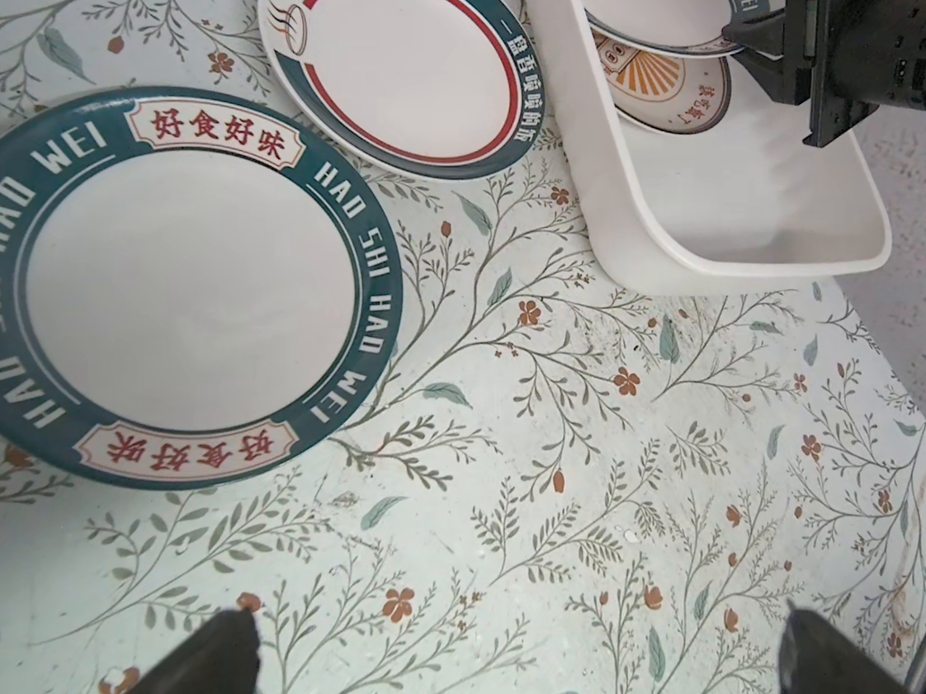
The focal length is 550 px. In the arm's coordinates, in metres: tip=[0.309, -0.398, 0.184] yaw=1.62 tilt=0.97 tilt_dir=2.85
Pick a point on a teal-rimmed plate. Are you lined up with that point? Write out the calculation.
Teal-rimmed plate: pixel (163, 275)
Going straight down, the gripper lands at: (348, 609)
Error right in the image ~ -0.098 m
Error up in the image ~ 0.130 m
Image right, in the arm's axes = (cos(yaw), sin(yaw)) = (cos(1.62), sin(1.62)) = (-0.049, 0.999)
Image up, in the arm's axes = (-sin(yaw), cos(yaw)) = (-0.999, -0.049)
Move = error right * image right + error up * image up = -0.098 * (-0.049, 0.999) + 0.130 * (-0.999, -0.049) = (-0.125, -0.104) m
New position = tip + move = (0.309, -0.398) + (-0.125, -0.104) = (0.184, -0.502) m
Length of the move = sqrt((-0.125)**2 + (-0.104)**2) = 0.163 m
Lined up (within 0.02 m)? 0.163 >= 0.02, so no
